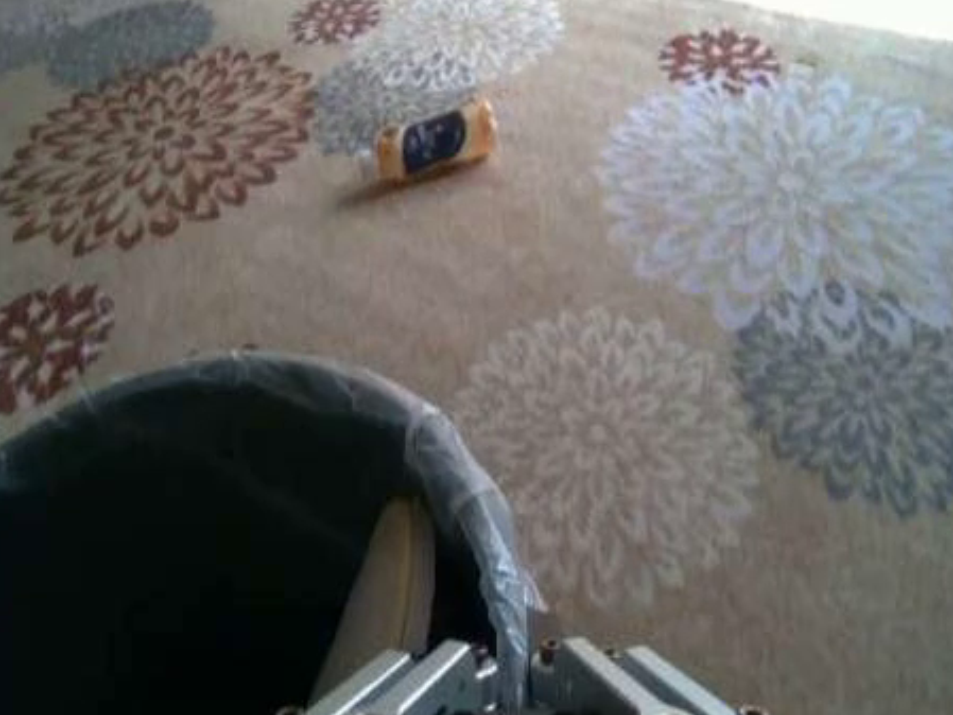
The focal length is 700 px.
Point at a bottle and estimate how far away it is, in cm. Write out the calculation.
Position in the image: (457, 138)
Edges: (376, 161), (495, 124)
Size in pixels = sqrt((495 - 376)^2 + (161 - 124)^2) = 125 px
Actual size: about 19.3 cm
Distance from the camera = focal length * actual size / size in pixels = 700 * 19.3 / 125 = 108.1 cm
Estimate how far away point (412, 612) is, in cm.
17.8
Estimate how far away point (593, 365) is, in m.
0.831
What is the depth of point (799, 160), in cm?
105.5
